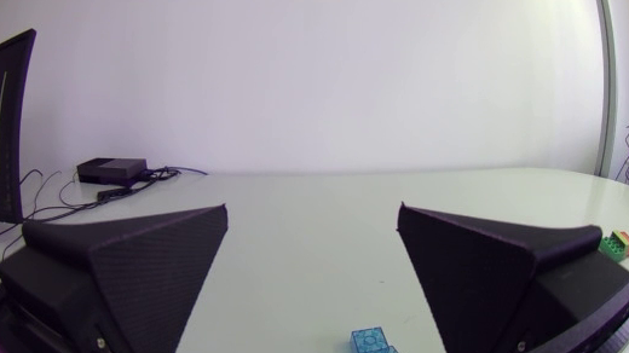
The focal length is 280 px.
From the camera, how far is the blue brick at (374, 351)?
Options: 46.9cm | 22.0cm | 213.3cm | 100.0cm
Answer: 22.0cm
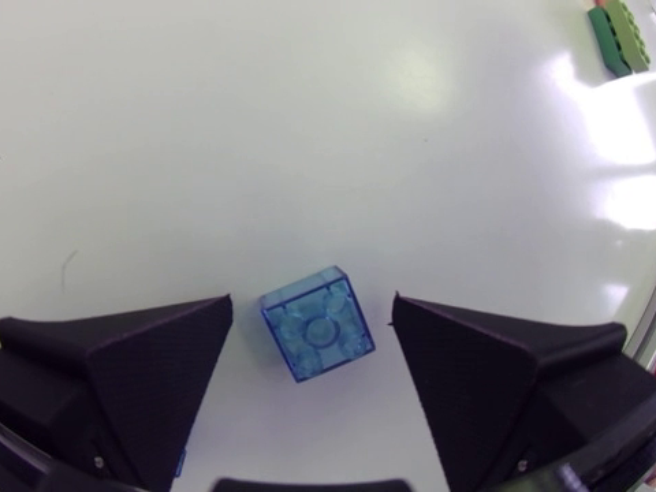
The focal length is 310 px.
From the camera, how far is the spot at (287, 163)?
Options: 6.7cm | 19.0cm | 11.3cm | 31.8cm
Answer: 11.3cm
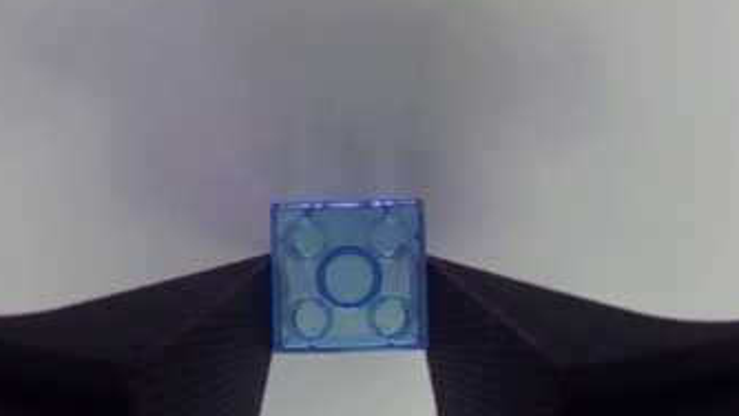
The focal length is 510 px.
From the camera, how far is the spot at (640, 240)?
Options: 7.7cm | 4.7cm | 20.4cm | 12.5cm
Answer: 12.5cm
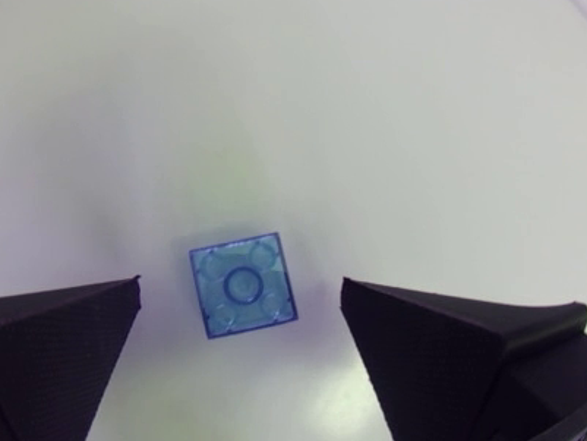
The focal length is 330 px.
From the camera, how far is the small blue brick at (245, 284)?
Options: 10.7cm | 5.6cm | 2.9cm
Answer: 10.7cm
